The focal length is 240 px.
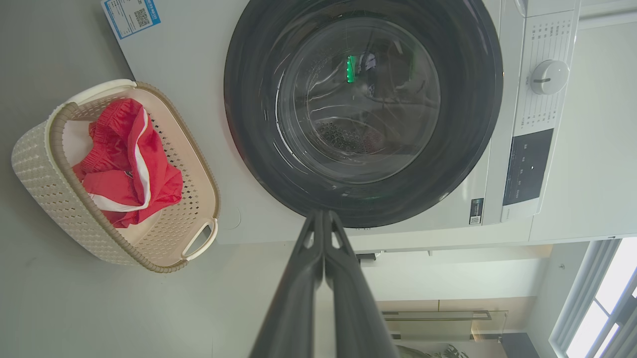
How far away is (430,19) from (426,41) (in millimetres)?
27

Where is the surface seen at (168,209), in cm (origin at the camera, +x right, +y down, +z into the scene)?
(-27.6, 6.9, 44.0)

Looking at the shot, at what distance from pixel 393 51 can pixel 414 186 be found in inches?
8.67

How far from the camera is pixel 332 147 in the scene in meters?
0.437

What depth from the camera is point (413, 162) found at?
410mm

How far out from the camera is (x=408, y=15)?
0.322 m

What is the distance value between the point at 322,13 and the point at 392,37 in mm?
107

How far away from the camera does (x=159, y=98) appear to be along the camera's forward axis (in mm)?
360

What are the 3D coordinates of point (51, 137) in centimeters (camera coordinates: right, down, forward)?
(-26.4, -3.4, 22.5)

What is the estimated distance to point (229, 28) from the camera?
1.144 feet

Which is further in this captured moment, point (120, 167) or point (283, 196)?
point (283, 196)

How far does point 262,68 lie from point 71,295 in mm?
421

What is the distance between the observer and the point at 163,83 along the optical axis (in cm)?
39.2

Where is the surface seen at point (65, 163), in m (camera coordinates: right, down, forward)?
(-0.260, -0.009, 0.237)

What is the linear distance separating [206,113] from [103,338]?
15.37 inches

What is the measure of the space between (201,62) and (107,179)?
0.698ft

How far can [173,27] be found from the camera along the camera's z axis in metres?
0.348

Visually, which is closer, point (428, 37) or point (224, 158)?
point (428, 37)

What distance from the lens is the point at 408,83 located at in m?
0.374

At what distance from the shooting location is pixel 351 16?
1.119ft
